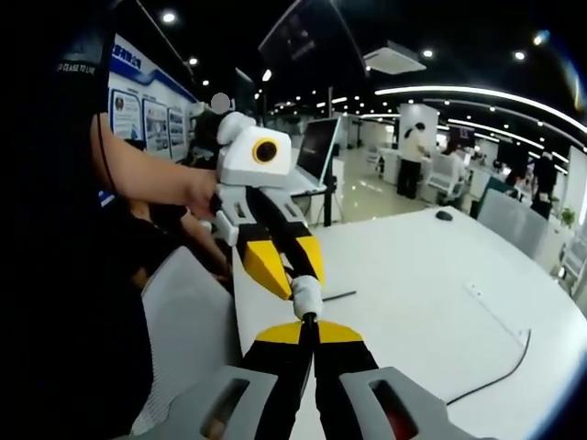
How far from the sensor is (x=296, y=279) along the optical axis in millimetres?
133

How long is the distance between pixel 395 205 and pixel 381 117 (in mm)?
3543

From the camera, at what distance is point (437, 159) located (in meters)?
2.30

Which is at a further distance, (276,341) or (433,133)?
(433,133)

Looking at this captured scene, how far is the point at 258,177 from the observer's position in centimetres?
19.7

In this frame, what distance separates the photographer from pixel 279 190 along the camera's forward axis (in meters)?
0.22

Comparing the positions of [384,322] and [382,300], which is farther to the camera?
[382,300]

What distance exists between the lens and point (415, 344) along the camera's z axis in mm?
282

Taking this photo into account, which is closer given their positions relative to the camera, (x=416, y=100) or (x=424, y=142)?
(x=424, y=142)

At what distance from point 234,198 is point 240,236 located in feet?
0.16

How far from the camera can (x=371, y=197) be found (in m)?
3.32

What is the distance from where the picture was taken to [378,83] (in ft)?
12.52

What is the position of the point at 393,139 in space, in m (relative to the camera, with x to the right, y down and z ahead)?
(2.640, -2.561, 4.750)

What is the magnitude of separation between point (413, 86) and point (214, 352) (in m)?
5.42

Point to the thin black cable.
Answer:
(309, 323)

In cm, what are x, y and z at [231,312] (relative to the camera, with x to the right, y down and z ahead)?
(-15.7, 18.6, 38.3)

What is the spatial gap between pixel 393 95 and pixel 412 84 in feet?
4.45

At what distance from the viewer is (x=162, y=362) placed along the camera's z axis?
6.37 inches
